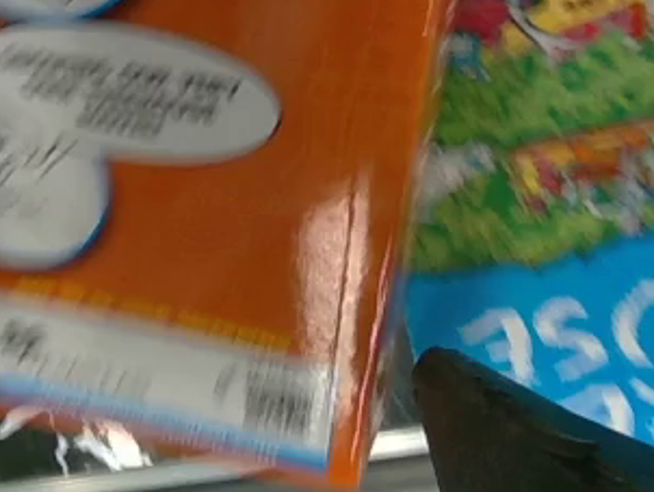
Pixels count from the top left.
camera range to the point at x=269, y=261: 5 inches
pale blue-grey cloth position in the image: pale blue-grey cloth not found
